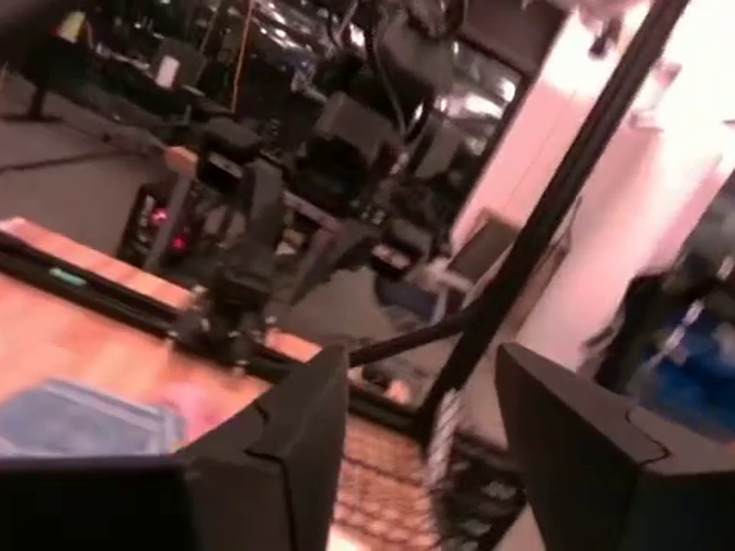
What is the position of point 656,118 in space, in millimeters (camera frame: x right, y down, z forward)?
(2110, -1148, 3540)

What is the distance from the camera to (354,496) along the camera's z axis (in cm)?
62.1

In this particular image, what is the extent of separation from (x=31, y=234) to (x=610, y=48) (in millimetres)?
4231

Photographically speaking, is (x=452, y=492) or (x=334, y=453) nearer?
(x=334, y=453)

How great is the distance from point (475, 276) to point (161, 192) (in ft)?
5.55

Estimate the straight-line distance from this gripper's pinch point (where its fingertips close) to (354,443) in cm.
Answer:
65.7

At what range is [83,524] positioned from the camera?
1.44 inches

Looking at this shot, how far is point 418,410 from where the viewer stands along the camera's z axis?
81.3 cm

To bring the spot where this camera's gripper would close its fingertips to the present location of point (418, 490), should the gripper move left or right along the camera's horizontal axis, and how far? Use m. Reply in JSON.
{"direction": "right", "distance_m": 0.058}

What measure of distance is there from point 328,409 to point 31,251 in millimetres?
870

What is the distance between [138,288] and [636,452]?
0.89 meters

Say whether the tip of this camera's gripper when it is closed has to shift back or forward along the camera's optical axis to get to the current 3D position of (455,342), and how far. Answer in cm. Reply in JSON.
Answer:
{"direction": "forward", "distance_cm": 67.2}

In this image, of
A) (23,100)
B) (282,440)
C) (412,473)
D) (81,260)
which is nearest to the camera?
(282,440)

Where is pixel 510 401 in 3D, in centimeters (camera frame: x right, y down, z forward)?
(2.8, 2.5, 9.5)

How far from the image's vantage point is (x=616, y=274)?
3.77 meters

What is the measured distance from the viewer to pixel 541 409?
0.08 meters

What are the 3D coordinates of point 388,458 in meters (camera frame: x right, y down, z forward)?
(0.031, 0.271, 0.729)

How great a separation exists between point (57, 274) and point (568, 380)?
841 mm

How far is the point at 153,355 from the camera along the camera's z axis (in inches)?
27.71

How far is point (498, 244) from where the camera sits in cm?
256.5

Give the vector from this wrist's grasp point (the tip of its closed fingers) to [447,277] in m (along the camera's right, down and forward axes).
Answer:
(0.389, -0.009, 2.362)

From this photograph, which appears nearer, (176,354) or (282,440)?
(282,440)

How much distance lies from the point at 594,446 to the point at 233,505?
49 mm

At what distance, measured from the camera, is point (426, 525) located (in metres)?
0.63

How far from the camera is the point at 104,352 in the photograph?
66.4cm

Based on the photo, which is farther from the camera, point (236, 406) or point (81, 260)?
point (81, 260)

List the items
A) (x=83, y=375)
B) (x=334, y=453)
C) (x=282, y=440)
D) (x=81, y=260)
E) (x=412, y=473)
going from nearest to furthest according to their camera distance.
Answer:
1. (x=282, y=440)
2. (x=334, y=453)
3. (x=83, y=375)
4. (x=412, y=473)
5. (x=81, y=260)
